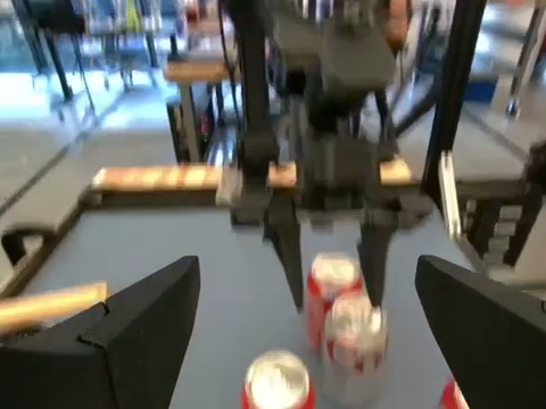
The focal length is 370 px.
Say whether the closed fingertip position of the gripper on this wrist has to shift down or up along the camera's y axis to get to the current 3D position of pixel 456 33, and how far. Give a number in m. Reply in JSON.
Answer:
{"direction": "up", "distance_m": 0.298}

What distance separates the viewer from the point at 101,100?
14.483 ft

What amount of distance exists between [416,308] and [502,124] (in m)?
3.405

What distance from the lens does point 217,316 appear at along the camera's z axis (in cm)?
55.5

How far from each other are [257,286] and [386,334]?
10.71 inches

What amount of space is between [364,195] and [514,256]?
27.72 inches

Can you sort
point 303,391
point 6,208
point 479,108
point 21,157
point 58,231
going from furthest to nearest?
point 479,108 > point 21,157 > point 6,208 > point 58,231 > point 303,391

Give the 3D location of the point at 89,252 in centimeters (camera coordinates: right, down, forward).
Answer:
(-34.5, 9.1, 68.9)

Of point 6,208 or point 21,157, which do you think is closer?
point 6,208

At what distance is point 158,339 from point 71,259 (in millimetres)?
694

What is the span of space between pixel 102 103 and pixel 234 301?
4.456 metres

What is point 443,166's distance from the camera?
718mm

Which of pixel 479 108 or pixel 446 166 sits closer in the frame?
pixel 446 166

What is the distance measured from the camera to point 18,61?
13.680 feet

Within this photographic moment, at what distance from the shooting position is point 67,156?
3084mm

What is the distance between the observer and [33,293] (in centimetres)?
59.9

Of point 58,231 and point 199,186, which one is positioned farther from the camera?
point 199,186

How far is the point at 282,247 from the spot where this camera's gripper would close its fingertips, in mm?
226

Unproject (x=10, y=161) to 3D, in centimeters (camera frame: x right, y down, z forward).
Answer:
(-216.3, -35.1, 302.1)

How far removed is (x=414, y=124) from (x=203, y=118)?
7.487ft

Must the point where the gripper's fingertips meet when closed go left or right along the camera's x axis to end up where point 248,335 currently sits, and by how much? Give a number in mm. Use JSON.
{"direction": "left", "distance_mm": 45}

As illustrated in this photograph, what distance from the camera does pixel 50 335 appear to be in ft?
0.200

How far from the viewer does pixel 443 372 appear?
1.520ft

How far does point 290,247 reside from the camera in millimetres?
334

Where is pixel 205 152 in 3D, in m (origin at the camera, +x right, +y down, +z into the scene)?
(-0.511, -0.391, 2.797)

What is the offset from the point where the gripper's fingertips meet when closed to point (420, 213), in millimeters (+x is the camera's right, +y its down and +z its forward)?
(126, -12, 231)

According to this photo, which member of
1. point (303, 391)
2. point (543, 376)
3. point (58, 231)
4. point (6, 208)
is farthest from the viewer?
point (6, 208)
